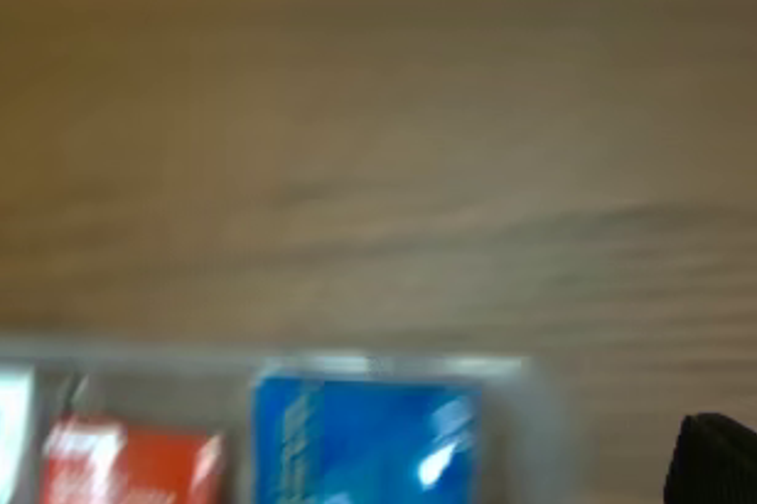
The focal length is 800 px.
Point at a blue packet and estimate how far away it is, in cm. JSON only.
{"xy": [364, 441], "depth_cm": 29.6}
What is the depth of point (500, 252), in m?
0.342
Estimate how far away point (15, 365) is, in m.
0.364
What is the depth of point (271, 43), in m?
0.385
